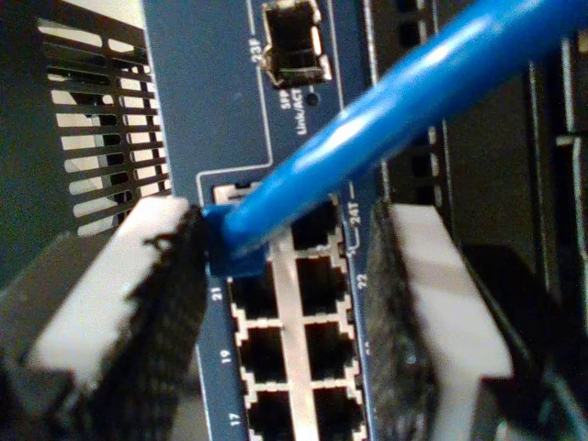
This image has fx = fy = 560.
The estimated depth of the dark port seen at (262,358) from the camera is 13.3 centimetres.
Measured across, the small port seen at (329,348) comes to 1.0 centimetres.
